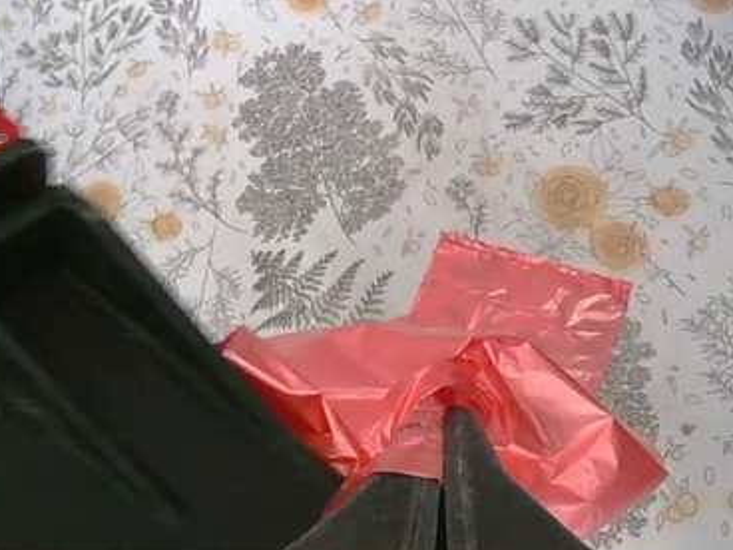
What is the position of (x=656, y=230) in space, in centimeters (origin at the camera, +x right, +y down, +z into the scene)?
(15.9, -2.5, 41.7)

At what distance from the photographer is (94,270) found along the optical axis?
13.4cm

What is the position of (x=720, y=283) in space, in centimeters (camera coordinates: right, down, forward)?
(18.6, 0.4, 39.6)

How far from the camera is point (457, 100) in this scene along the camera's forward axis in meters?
0.48

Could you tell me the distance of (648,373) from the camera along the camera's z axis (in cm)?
38.9

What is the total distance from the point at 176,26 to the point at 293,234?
0.641ft

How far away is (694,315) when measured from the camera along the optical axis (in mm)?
393

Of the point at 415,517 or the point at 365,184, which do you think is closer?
the point at 415,517

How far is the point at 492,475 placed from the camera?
0.10 metres

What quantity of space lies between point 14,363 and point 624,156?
384 millimetres

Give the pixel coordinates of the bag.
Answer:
[522, 347]

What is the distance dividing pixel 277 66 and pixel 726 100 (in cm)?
28.3

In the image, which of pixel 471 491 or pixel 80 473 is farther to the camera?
pixel 80 473

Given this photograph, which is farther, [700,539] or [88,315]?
[700,539]

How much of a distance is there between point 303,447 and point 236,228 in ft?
1.21

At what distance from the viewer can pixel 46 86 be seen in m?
0.58

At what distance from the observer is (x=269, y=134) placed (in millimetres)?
514

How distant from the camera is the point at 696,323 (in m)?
0.39
